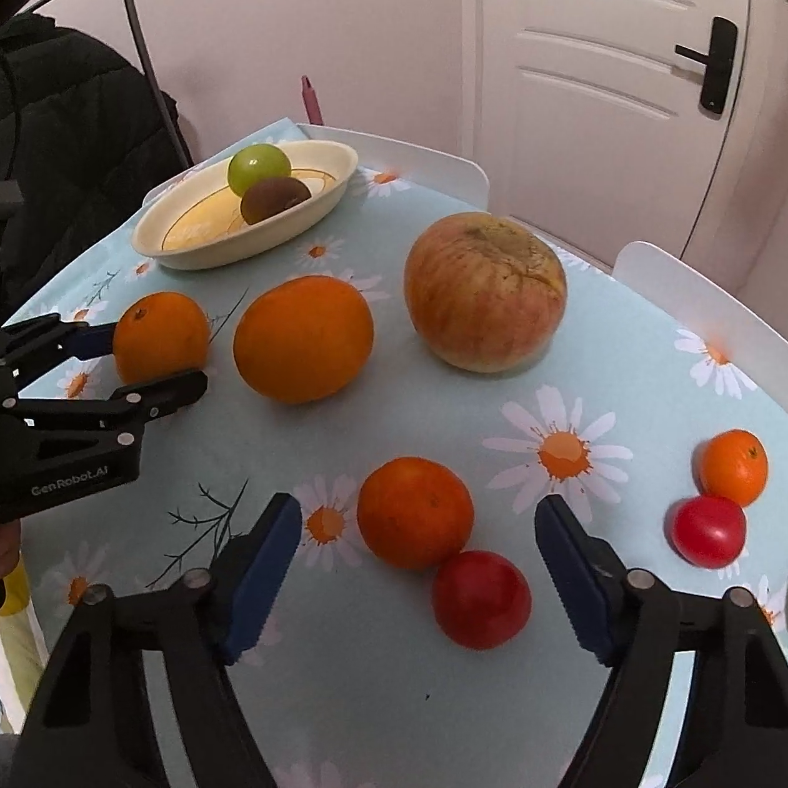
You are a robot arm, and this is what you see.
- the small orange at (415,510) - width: 3.7 cm.
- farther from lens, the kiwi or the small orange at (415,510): The kiwi.
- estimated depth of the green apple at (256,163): 24.7 cm.
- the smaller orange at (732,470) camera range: 11.6 cm.
